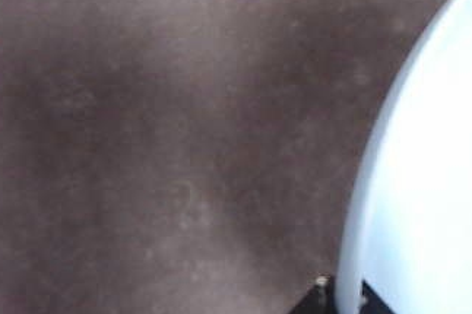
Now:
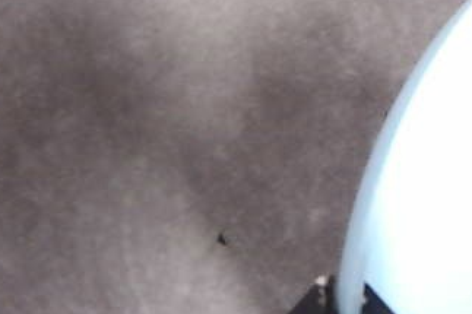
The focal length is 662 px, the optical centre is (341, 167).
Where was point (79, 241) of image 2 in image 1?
[316, 211]
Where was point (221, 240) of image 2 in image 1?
hidden
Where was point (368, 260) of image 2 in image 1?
moved
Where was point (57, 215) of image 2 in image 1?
[302, 191]
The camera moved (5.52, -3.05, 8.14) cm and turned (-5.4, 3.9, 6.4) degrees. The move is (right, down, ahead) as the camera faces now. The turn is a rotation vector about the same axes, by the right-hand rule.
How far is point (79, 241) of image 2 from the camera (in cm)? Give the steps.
In image 1: (316, 211)
Lens distortion: small
With the camera's turn undone = (316, 211) rotated by (5.4, -3.9, -6.4) degrees = (272, 154)
Shift in x = 272 - 79 = 193 px
Pixels from centre = 272 - 341 = -69 px
Depth = (focal length * move right - pixels from centre * move ahead) / shift = (662 * 5.52 - (-69) * 8.14) / 193 = (3654.24 - (-561.66)) / 193 = 4215.9 / 193 = 21.8 cm
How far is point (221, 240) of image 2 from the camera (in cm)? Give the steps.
In image 1: hidden, so can't triangulate
Depth ≈ 23.3 cm
